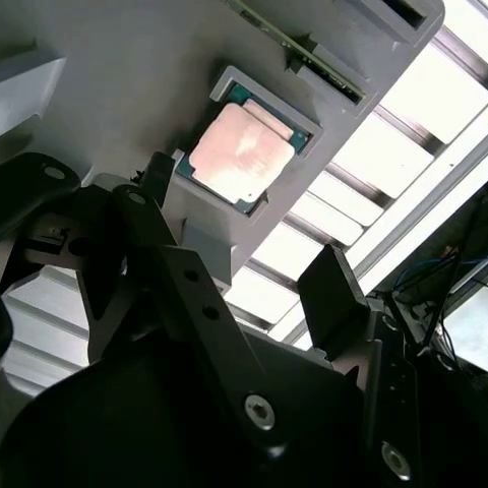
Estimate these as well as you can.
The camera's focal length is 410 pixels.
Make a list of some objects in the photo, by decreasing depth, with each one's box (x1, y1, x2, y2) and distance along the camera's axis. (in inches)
1. computer processor chip: [189, 103, 295, 204]; 8.0 in
2. green memory module: [224, 0, 365, 104]; 6.8 in

